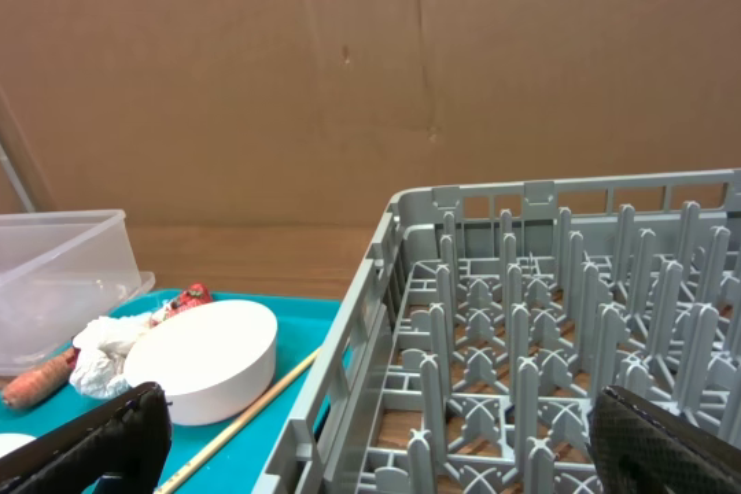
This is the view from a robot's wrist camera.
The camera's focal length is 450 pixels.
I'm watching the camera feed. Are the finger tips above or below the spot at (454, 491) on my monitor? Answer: above
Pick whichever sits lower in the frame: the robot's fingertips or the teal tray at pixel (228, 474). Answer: the teal tray at pixel (228, 474)
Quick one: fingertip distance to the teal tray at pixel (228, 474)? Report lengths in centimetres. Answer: 25.8 cm
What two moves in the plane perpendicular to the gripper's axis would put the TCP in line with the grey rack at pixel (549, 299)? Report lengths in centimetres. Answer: right by 15.4 cm and down by 14.3 cm
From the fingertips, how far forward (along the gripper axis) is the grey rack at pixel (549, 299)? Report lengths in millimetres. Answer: 279 mm
